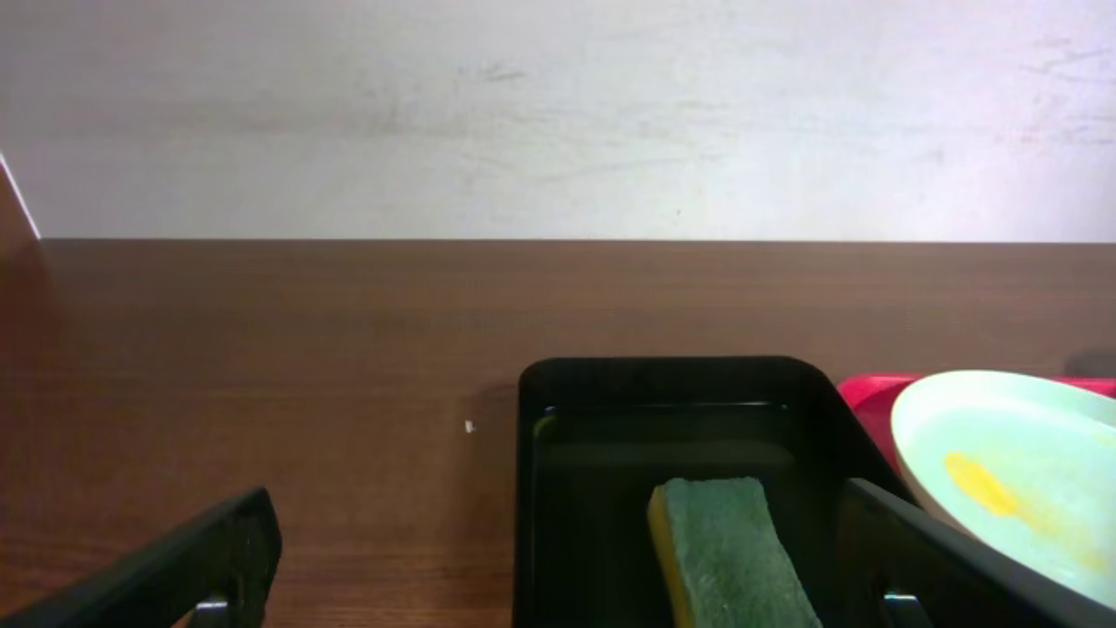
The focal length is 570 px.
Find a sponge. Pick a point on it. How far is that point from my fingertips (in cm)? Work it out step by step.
Where the fingertips would meet: at (555, 515), depth ≈ 9.5 cm
Sponge: at (733, 550), depth ≈ 25.0 cm
Ahead = object depth − fingertip depth = 25.0 − 9.5 = 15.5 cm
Right of the fingertips ≈ 7.8 cm
Down from the fingertips ≈ 7.1 cm
Straight-line distance = √(ahead² + right² + down²) = √(15.5² + 7.8² + 7.1²) = 18.7 cm
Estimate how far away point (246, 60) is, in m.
0.531
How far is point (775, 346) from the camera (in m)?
0.453
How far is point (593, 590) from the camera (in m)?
0.264
